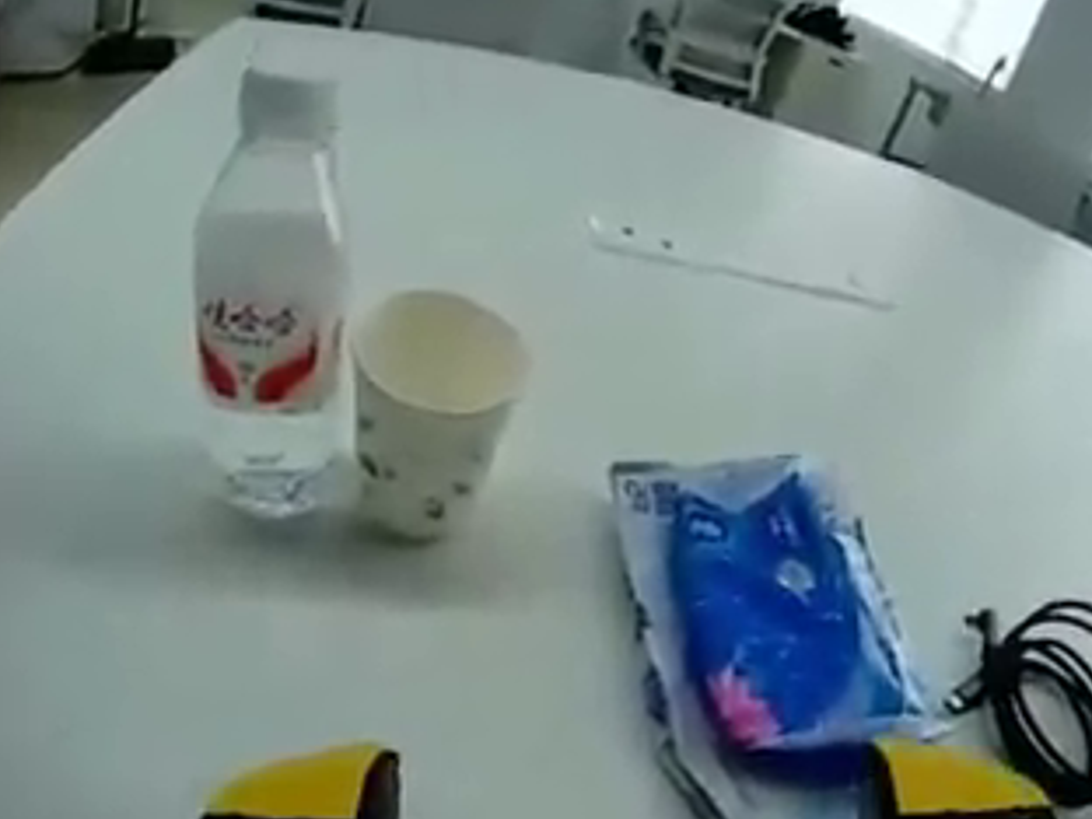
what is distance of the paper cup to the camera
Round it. The paper cup has a depth from the camera of 0.28 metres.
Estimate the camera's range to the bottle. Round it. The bottle has a depth from the camera of 0.20 metres.
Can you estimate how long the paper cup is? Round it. The length of the paper cup is about 0.10 metres.
